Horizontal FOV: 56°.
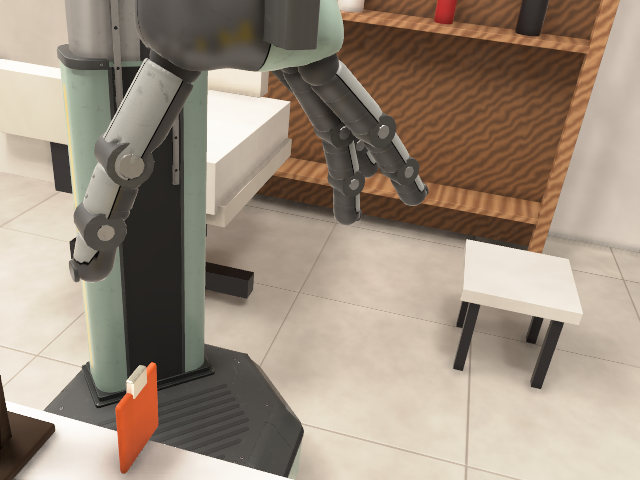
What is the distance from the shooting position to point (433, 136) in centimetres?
247.2

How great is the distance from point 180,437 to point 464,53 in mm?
1786

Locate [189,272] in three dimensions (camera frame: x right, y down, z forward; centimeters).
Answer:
(-25.6, 6.4, 117.9)

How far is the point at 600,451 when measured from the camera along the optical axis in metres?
1.584

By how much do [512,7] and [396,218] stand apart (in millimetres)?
961

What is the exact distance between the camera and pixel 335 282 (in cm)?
220.1

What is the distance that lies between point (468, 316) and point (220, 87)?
1093mm

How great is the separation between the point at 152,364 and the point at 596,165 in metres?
2.527

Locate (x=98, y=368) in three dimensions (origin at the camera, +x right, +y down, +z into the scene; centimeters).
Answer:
(-43.8, 25.4, 119.1)

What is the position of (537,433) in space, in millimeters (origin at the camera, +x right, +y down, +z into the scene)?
(585, 520, 1619)

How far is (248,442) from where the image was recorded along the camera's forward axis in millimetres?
1162

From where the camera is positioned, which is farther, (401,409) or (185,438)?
(401,409)

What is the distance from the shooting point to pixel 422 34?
231.2 centimetres

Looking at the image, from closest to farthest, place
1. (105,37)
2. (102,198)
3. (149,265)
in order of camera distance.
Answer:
(102,198), (105,37), (149,265)

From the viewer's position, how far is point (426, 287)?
7.329ft

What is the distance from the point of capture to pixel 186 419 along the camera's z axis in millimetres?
1198

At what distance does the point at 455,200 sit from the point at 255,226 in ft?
2.724

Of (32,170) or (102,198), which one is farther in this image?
(32,170)

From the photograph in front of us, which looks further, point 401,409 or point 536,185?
point 536,185

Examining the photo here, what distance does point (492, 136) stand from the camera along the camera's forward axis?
7.924ft

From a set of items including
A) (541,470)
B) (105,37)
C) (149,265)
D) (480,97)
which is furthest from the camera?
(480,97)

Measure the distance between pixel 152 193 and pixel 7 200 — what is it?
1.779 meters

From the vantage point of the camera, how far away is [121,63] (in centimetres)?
93.6
